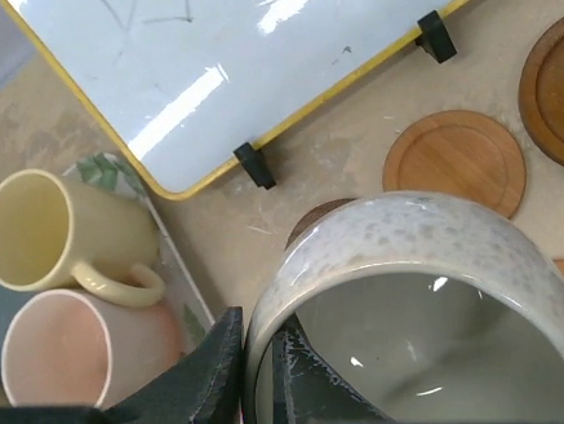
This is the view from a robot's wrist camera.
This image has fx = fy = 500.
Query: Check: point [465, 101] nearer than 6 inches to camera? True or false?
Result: false
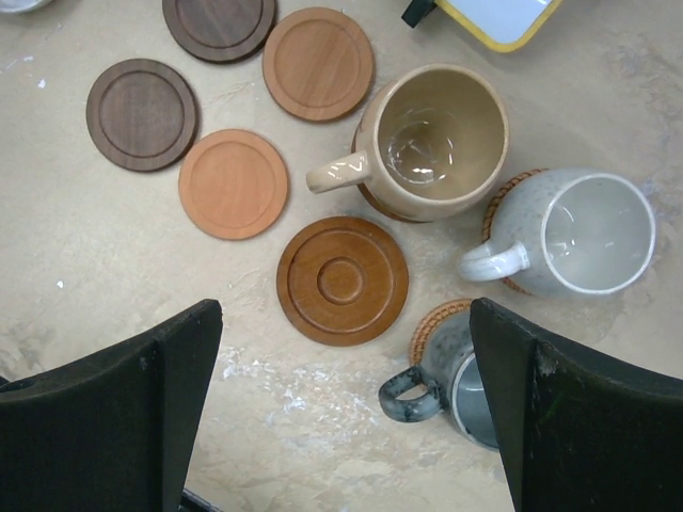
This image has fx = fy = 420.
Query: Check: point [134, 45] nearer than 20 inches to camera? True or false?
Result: true
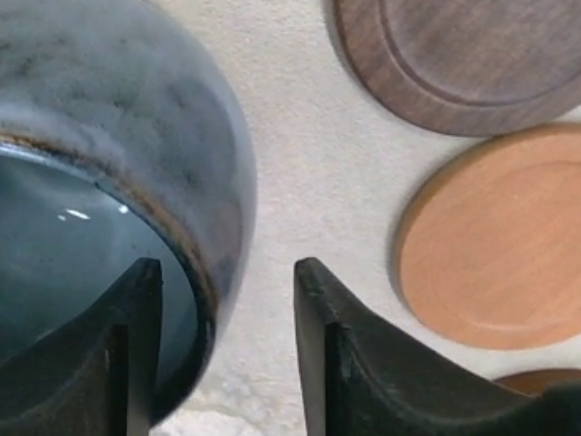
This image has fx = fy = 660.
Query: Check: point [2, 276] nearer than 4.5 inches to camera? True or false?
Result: false
